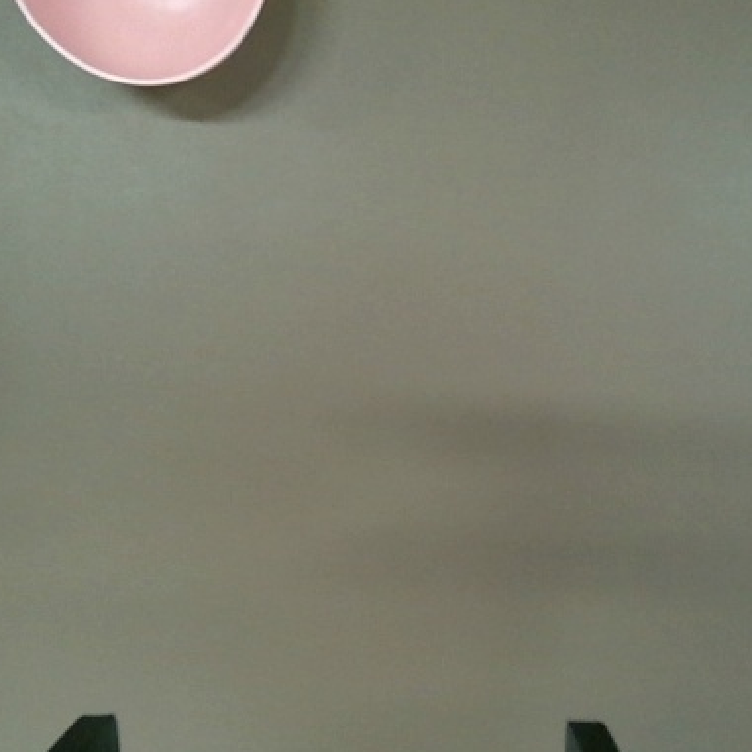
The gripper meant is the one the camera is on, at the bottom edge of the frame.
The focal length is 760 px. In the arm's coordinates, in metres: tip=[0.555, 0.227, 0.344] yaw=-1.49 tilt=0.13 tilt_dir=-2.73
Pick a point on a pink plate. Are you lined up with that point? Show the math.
Pink plate: at (130, 36)
Spot straight below the gripper: (354, 425)
Gap right in the picture ≈ -0.119 m
Gap up in the picture ≈ 0.231 m
Picture right, in the arm's axes = (cos(yaw), sin(yaw)) = (cos(-1.49), sin(-1.49)) = (0.081, -0.997)
Picture up, in the arm's axes = (-sin(yaw), cos(yaw)) = (0.997, 0.081)
Move = gap right × picture right + gap up × picture up = -0.119 × (0.081, -0.997) + 0.231 × (0.997, 0.081) = (0.221, 0.137) m
Target = tip + move = (0.555, 0.227) + (0.221, 0.137) = (0.776, 0.364) m
Length of the move = √(0.221² + 0.137²) = 0.260 m
Lined up (within 0.02 m)? 0.260 ≥ 0.02, so no
